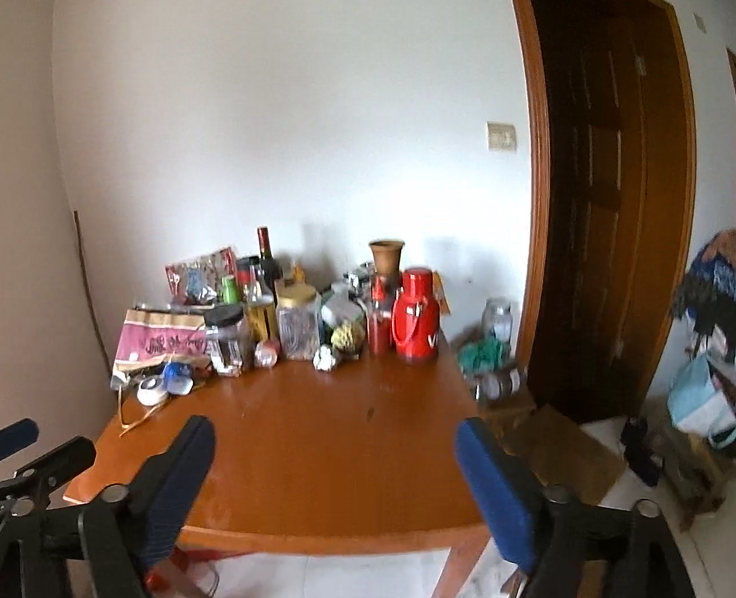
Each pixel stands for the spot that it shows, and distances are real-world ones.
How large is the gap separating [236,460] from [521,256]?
98.4 centimetres

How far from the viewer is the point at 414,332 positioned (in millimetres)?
731

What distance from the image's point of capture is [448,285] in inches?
42.88

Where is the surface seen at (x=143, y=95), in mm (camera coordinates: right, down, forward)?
(-662, -652, 784)

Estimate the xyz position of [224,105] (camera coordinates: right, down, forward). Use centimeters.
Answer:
(-39.2, -56.4, 83.5)

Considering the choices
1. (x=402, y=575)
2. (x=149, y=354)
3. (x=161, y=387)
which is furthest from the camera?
(x=402, y=575)

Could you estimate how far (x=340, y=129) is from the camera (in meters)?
0.891

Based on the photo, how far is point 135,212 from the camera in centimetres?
92.8

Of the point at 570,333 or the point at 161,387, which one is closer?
the point at 161,387

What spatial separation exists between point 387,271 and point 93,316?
1.084 metres

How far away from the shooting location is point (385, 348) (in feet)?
2.676

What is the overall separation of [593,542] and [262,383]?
0.731 meters

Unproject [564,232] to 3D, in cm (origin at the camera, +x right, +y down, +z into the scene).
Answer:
(114.0, -40.2, 179.2)

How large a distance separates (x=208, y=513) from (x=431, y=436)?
383mm

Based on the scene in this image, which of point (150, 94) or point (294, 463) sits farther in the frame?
point (150, 94)

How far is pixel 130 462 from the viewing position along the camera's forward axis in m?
0.488

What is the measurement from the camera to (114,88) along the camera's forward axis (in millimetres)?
754

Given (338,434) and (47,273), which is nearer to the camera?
(338,434)

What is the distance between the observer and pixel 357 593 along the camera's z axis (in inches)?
32.20

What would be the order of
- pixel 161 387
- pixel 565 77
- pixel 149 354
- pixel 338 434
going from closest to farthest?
pixel 338 434, pixel 161 387, pixel 149 354, pixel 565 77

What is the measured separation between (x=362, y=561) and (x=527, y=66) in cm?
163.7

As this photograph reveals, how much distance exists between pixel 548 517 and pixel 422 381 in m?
0.647

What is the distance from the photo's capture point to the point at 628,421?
4.181 feet
